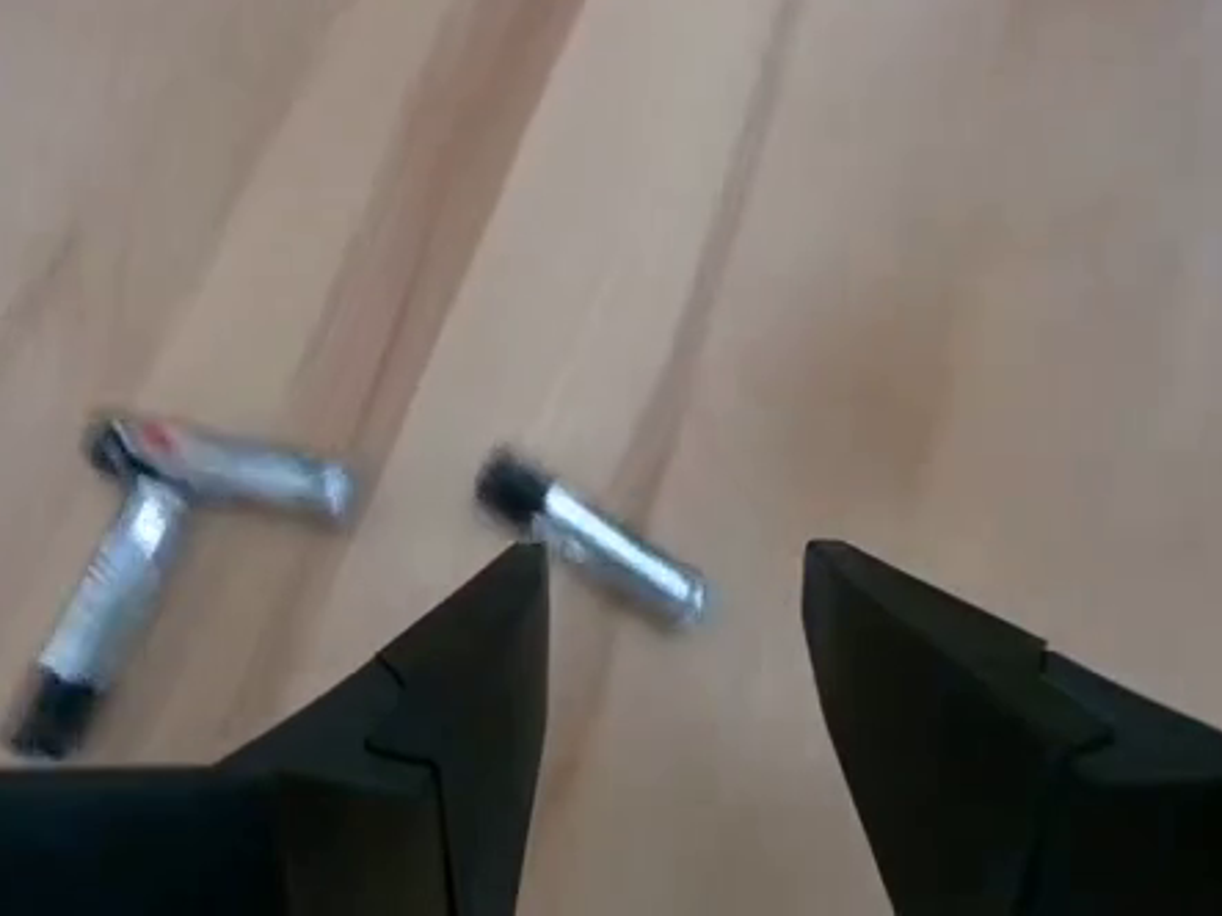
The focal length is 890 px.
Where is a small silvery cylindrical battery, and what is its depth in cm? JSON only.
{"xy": [519, 492], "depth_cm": 15.1}
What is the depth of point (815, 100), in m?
0.195
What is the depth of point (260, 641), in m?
0.143
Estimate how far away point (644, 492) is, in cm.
15.9
